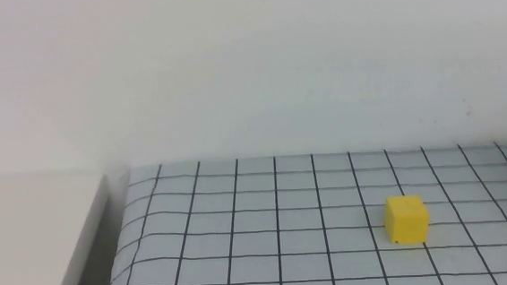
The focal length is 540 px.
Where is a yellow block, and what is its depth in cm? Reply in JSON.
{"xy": [408, 219], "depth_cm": 50.2}
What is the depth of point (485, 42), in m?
0.61
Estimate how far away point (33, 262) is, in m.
0.52
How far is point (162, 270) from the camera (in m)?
0.50
